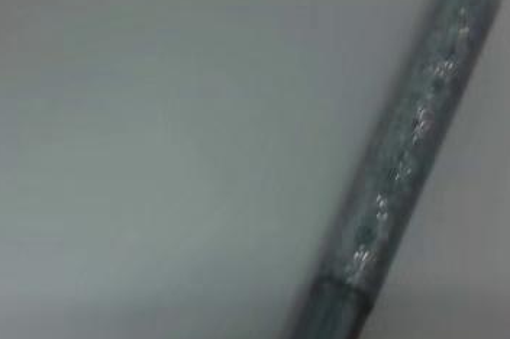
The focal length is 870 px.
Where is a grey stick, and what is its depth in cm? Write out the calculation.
Position in the image: (396, 199)
Endpoints: (350, 182), (413, 208)
Apparent size = √((413 - 350)² + (208 - 182)²) = 68 px
Physical size ≈ 1.5 cm
Depth = focal length × physical size / apparent size = 870 × 1.5 / 68 = 19.2 cm
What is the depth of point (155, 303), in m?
0.20
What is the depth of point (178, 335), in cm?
19.6
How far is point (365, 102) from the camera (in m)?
0.21
